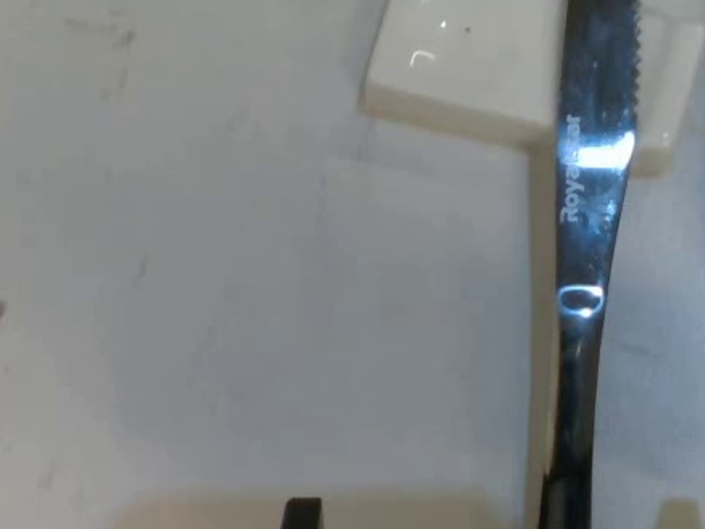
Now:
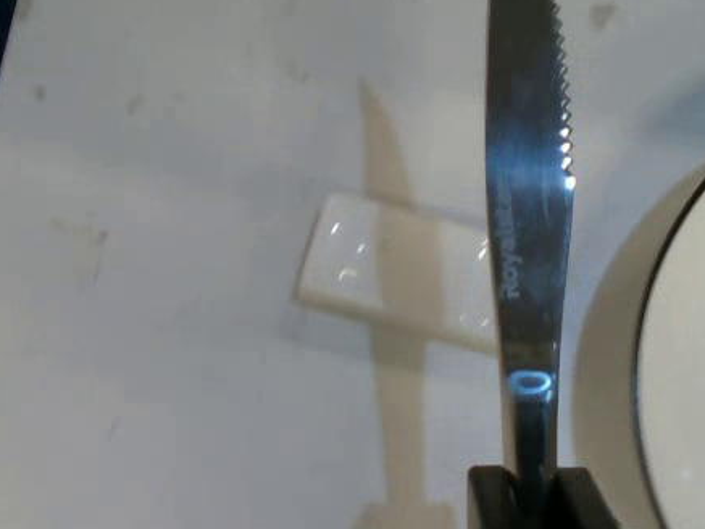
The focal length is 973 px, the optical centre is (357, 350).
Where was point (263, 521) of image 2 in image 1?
[325, 378]
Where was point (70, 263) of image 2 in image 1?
[90, 73]
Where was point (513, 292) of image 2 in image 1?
moved
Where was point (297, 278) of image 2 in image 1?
[364, 76]
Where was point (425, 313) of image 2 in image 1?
[526, 112]
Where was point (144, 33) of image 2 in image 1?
out of view
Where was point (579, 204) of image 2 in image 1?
out of view
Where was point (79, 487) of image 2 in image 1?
[107, 340]
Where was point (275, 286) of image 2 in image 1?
[336, 93]
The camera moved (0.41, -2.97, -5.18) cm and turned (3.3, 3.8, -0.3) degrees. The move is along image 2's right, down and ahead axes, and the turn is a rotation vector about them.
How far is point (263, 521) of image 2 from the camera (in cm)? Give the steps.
In image 1: (325, 378)
Lens distortion: small
Without the rotation = (325, 378) rotated by (-3.3, -3.8, 0.3) degrees = (260, 434)
Shift in y = 434 - 521 = -87 px
Pixels from centre = 434 - 350 = 84 px
Depth = (focal length × move down - pixels from centre × move ahead) / shift = (973 × (-2.97) - 84 × (-5.18)) / (-87) = (-2889.81 - (-435.12)) / (-87) = -2454.69 / (-87) = 28.2 cm
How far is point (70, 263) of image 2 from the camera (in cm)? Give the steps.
In image 1: (90, 73)
Lens distortion: small
Without the rotation = (90, 73) rotated by (-3.3, -3.8, 0.3) degrees = (25, 126)
Shift in y = 126 - 263 = -137 px
Pixels from centre = 126 - 350 = -224 px
Depth = (focal length × move down - pixels from centre × move ahead) / shift = (973 × (-2.97) - (-224) × (-5.18)) / (-137) = (-2889.81 - 1160.32) / (-137) = -4050.13 / (-137) = 29.6 cm
